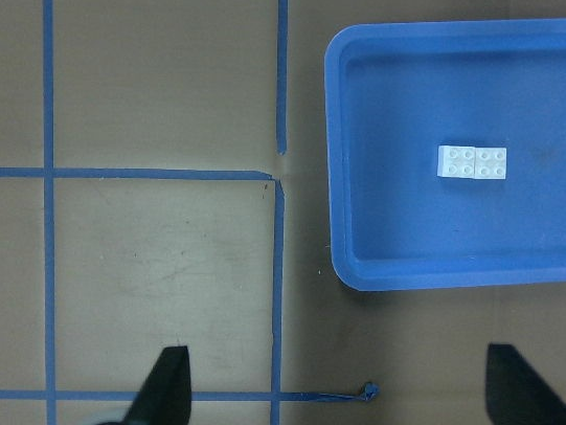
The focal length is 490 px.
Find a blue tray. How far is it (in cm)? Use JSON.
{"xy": [538, 89], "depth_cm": 51.6}
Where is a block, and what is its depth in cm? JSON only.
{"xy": [454, 158], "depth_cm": 49.9}
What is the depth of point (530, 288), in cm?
53.0
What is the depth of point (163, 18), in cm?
50.0
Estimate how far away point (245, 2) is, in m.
0.502
